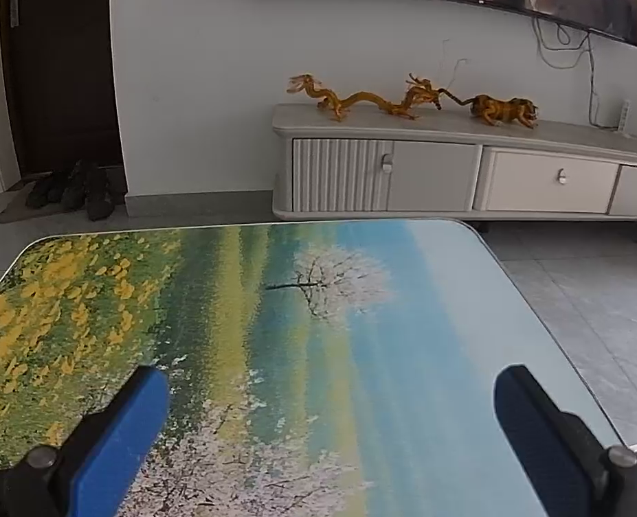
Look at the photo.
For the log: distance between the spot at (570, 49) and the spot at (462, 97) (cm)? 53.0 cm.
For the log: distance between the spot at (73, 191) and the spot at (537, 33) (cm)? 197.3 cm.
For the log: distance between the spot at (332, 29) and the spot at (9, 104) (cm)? 185.1 cm.
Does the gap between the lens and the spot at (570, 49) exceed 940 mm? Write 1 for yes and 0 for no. 1
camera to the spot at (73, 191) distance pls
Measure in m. 1.577 m.
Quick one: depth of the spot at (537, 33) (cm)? 126.4 cm.
